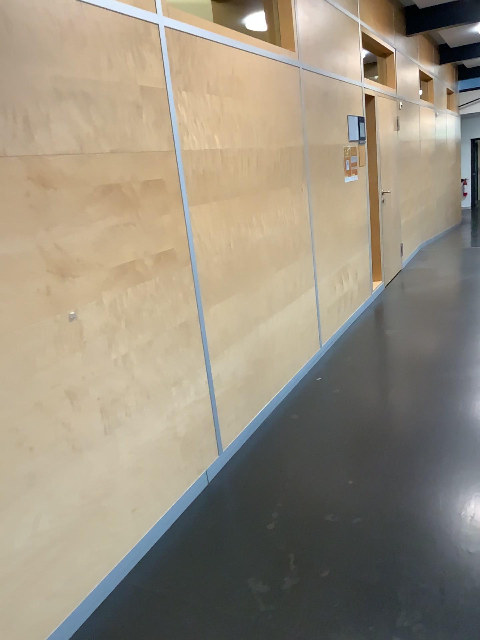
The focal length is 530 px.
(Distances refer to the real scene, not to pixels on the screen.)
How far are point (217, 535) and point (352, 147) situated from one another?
368cm

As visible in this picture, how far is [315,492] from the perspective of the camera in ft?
7.82

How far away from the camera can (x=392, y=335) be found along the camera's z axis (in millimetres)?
4258

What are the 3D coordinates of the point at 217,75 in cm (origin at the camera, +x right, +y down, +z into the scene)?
(-10, -117, 260)

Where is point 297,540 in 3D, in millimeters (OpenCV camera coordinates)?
(231, 895, 2092)

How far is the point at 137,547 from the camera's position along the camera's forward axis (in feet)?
6.95

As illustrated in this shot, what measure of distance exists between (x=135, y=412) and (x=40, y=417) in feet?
1.58

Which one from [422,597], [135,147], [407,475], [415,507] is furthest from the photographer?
[407,475]

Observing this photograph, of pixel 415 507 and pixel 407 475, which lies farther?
pixel 407 475

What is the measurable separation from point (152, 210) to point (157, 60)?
1.98ft

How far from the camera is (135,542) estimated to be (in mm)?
2111

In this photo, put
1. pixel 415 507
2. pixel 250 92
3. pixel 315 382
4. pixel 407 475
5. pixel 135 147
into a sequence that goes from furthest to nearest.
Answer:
pixel 315 382
pixel 250 92
pixel 407 475
pixel 415 507
pixel 135 147

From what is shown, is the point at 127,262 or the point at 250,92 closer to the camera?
the point at 127,262

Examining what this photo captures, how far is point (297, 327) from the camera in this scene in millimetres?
3631

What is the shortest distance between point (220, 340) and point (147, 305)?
2.09ft

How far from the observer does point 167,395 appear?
7.50 feet

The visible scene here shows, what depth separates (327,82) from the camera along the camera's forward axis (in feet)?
13.3

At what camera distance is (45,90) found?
165cm

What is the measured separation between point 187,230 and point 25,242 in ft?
3.02

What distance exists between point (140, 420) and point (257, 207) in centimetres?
147

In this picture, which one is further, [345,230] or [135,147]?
[345,230]

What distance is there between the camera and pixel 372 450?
267cm

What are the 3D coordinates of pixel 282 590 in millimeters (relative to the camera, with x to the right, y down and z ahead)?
(153, 970, 1858)
